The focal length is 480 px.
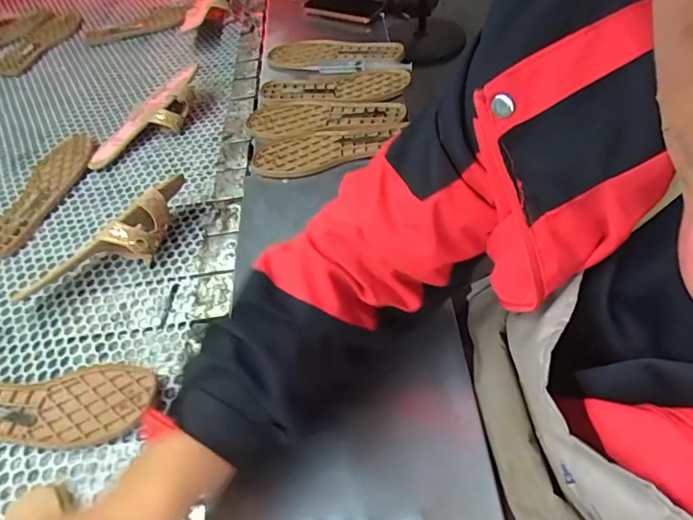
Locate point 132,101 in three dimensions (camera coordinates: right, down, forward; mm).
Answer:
(-391, -291, 887)

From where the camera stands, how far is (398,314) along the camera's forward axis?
0.414m

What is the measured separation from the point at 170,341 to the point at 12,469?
0.593 feet

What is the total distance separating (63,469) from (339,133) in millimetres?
514

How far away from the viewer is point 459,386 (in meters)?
0.447

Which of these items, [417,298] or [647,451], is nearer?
[647,451]

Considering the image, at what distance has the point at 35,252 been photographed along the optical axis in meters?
0.667

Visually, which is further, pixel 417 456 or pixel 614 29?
pixel 417 456

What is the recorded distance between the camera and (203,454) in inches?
13.64

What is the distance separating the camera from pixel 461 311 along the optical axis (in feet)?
1.801

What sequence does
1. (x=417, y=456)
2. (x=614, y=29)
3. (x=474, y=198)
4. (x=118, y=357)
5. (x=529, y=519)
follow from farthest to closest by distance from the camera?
1. (x=118, y=357)
2. (x=417, y=456)
3. (x=529, y=519)
4. (x=474, y=198)
5. (x=614, y=29)

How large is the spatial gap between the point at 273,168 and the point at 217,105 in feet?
0.830

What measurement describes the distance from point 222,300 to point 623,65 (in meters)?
0.489

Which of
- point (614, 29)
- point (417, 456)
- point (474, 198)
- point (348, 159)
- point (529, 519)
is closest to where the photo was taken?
point (614, 29)

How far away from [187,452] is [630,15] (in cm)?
36.2

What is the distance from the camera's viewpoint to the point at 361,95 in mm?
747

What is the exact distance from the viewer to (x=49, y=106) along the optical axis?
36.12 inches

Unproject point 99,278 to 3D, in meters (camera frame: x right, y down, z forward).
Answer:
(-0.315, 0.023, 0.627)

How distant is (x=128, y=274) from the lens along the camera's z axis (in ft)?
2.052

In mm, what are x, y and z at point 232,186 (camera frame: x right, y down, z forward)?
(-167, -109, 707)

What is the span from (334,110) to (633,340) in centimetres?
58.3

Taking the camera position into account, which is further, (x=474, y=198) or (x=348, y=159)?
(x=348, y=159)

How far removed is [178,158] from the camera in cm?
75.4
